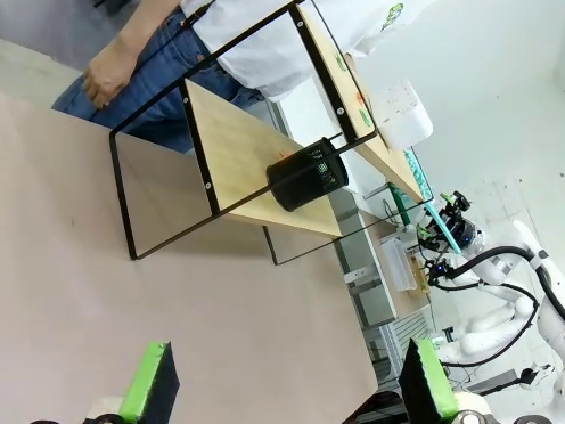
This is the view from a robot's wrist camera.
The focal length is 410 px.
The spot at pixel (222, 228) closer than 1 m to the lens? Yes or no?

yes

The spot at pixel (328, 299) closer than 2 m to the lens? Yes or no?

yes

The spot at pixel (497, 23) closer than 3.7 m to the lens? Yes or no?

yes

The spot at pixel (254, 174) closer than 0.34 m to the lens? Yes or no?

no

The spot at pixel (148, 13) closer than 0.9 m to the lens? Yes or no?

yes

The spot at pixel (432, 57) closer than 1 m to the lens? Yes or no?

no

